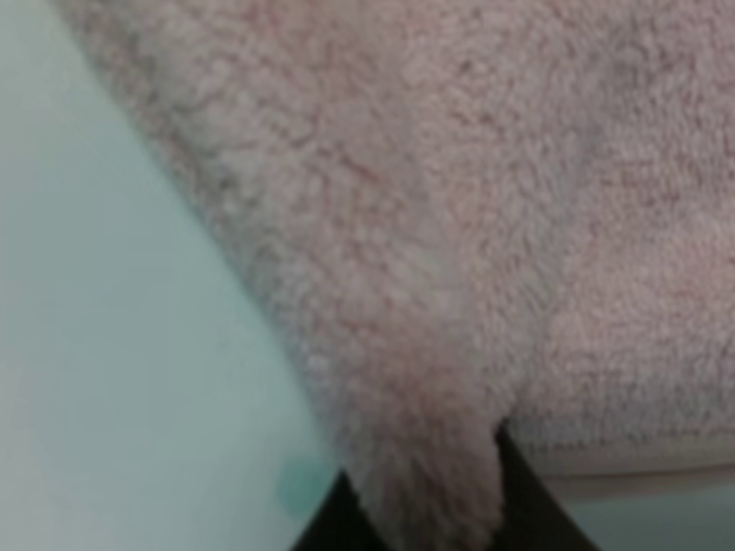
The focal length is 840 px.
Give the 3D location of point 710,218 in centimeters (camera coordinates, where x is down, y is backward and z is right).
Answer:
(-0.7, -10.4, 4.3)

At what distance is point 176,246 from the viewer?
0.352 feet

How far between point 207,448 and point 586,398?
0.167ft

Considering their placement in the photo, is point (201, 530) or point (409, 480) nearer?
point (409, 480)

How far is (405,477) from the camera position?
0.10 meters

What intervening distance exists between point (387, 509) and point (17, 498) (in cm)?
5.5

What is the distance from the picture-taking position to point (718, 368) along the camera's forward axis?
105mm

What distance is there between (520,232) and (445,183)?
11mm

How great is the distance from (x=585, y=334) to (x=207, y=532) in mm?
58

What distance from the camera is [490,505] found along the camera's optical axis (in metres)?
0.10

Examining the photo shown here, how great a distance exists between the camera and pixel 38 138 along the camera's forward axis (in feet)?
0.34

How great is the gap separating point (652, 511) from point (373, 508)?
0.05 m

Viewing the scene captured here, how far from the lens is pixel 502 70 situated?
9.9cm

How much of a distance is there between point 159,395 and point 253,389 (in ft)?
0.04

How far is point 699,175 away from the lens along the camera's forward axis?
0.10 m

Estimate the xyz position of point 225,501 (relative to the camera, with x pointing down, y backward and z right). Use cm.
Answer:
(3.1, -11.7, -2.0)

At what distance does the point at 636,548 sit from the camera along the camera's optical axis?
118 millimetres

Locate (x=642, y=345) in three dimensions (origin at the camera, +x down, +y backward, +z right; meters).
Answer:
(0.009, -0.105, 0.034)

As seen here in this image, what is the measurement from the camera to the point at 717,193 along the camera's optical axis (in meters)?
0.10
